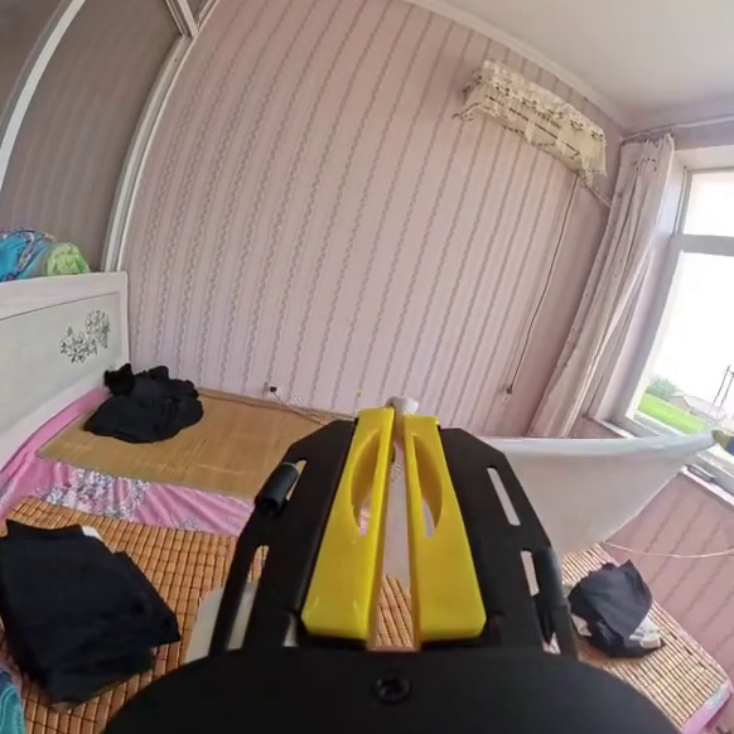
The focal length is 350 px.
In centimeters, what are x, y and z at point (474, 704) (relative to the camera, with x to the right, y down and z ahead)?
(1.5, 5.0, 3.6)

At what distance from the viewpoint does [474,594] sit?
0.058 m

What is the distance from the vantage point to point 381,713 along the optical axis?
3.6cm

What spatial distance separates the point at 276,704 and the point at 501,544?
0.182ft

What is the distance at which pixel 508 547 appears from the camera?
0.220 feet

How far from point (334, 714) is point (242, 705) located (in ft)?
0.049

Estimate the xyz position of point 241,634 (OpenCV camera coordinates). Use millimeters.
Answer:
(-27, 52, 55)

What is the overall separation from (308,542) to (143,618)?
0.513 meters

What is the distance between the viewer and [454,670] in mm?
41

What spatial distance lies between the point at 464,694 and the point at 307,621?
32mm

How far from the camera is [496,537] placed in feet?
0.229

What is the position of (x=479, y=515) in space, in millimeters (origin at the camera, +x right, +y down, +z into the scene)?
(26, 35, 76)

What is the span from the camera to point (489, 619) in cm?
5.4

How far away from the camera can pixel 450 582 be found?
2.42 inches

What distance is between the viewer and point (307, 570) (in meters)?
0.065

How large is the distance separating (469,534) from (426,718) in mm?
42

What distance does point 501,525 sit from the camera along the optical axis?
73mm
